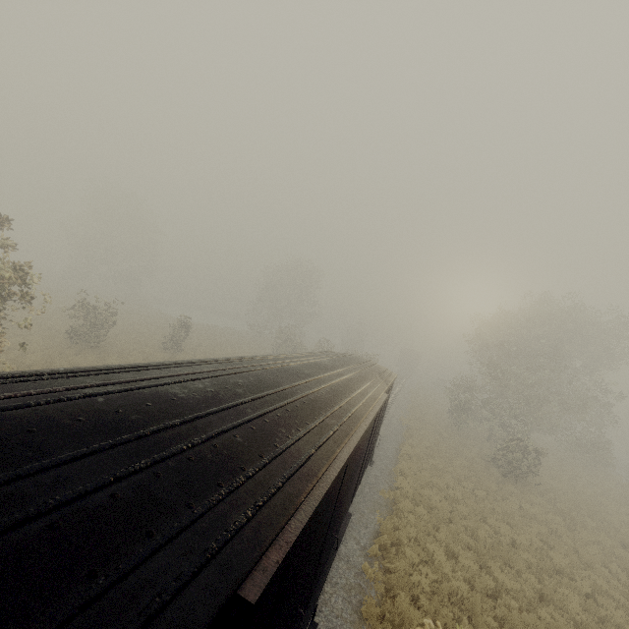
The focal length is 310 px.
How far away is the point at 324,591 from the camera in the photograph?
7793 mm

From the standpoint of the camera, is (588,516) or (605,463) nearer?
(588,516)

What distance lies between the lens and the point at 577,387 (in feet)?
85.9

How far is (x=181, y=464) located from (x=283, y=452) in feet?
3.80

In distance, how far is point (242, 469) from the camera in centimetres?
274

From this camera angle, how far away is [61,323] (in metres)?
26.0

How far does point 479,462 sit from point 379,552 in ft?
51.8

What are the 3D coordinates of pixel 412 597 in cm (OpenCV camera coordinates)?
(280, 810, 902)

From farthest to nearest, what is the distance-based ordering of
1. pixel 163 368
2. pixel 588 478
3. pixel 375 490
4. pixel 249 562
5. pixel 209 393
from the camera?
pixel 588 478 → pixel 375 490 → pixel 163 368 → pixel 209 393 → pixel 249 562

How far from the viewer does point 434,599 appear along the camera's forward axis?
8.59 metres

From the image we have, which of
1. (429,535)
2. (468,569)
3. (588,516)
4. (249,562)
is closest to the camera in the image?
(249,562)

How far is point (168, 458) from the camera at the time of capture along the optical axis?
2.45 metres

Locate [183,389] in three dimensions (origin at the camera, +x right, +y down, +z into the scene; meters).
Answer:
(-1.60, 0.92, 3.85)

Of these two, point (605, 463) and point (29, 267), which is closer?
point (29, 267)

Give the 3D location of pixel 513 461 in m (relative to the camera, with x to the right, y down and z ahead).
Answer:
(12.82, 9.47, 20.27)

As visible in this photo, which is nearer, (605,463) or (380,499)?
(380,499)

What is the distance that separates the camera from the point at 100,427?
2.50m

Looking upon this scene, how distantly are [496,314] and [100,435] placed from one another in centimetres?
3123

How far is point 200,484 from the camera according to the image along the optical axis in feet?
7.69
